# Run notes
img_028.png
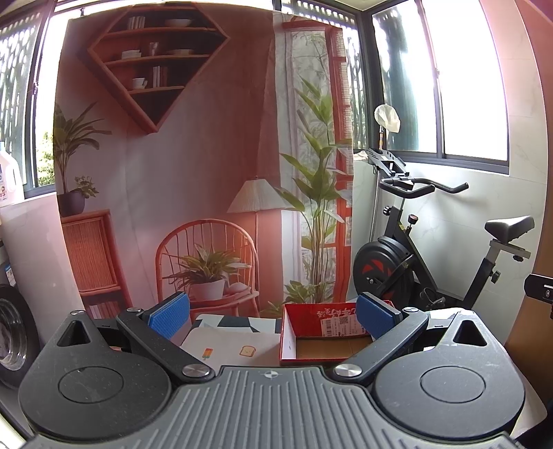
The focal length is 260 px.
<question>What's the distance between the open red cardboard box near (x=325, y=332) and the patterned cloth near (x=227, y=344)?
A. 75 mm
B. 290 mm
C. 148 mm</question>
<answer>B.</answer>
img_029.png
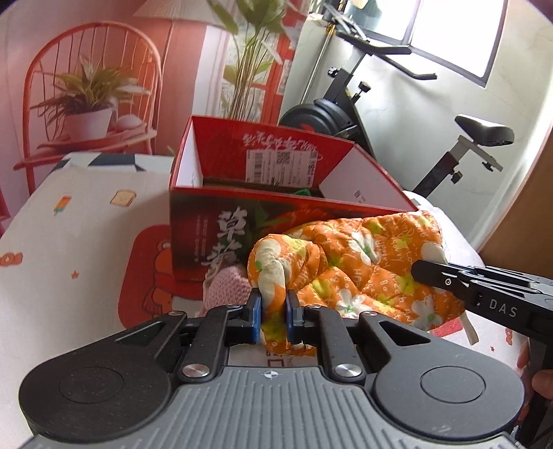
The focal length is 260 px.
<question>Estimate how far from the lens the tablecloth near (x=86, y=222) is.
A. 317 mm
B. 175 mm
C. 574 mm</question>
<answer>A.</answer>
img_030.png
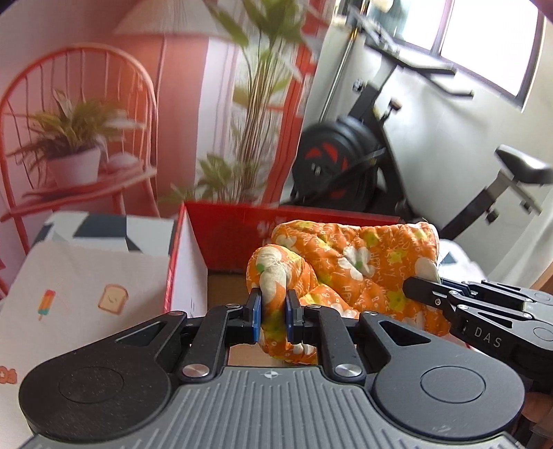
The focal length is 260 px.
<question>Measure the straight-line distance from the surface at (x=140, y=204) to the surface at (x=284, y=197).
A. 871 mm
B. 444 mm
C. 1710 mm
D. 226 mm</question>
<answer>A.</answer>
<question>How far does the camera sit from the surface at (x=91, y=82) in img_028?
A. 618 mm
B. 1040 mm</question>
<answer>A.</answer>
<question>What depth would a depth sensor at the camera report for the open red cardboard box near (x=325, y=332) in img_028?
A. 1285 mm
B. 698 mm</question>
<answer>B.</answer>
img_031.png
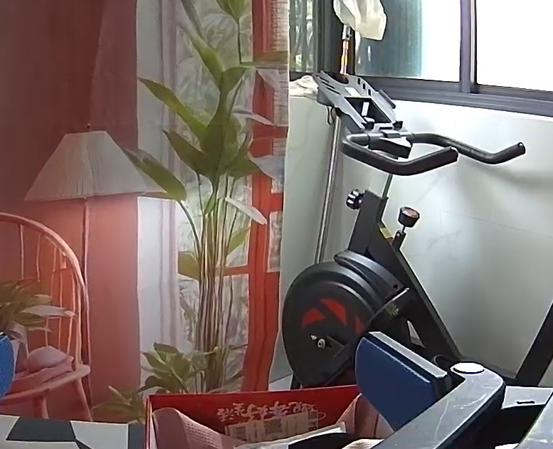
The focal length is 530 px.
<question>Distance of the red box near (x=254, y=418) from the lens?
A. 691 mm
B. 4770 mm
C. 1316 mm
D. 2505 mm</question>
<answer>A.</answer>
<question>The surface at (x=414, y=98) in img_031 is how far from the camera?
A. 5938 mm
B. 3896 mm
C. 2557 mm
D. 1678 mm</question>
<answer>D.</answer>
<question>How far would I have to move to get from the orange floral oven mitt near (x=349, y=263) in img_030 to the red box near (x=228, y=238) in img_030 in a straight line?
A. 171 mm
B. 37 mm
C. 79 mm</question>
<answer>A.</answer>
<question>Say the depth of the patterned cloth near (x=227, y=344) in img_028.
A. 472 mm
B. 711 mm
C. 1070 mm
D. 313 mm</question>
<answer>B.</answer>
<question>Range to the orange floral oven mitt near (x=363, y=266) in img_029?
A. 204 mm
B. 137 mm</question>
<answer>A.</answer>
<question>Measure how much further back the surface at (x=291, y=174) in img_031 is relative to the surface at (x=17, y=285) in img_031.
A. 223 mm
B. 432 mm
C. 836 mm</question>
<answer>C.</answer>
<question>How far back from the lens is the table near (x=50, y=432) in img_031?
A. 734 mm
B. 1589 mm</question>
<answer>A.</answer>
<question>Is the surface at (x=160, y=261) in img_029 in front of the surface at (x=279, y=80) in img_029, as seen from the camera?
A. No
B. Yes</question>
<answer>B.</answer>
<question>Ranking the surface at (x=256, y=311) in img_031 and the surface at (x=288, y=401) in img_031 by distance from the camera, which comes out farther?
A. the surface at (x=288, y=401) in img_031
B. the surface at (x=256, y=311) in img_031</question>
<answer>B.</answer>
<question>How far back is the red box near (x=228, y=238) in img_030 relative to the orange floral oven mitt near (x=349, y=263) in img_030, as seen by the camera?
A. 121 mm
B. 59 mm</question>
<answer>A.</answer>
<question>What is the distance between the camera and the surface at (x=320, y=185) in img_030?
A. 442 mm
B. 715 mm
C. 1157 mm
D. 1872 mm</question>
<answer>C.</answer>
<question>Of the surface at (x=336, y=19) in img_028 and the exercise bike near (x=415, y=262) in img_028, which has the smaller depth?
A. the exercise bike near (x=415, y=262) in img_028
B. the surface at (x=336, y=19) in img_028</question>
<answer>A.</answer>
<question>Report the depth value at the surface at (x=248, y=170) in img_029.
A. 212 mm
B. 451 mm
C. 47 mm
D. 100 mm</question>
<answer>B.</answer>
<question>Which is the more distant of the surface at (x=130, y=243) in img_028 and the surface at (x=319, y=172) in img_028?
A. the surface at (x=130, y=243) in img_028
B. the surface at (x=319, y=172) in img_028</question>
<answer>B.</answer>
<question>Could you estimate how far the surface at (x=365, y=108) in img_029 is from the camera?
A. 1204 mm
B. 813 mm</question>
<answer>A.</answer>
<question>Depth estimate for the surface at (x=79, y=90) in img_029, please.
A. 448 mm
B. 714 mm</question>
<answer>A.</answer>
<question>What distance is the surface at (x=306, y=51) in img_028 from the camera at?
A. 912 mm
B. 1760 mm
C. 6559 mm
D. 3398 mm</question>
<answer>A.</answer>
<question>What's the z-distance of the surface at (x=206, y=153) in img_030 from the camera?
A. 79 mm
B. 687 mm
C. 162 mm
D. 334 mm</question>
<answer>B.</answer>
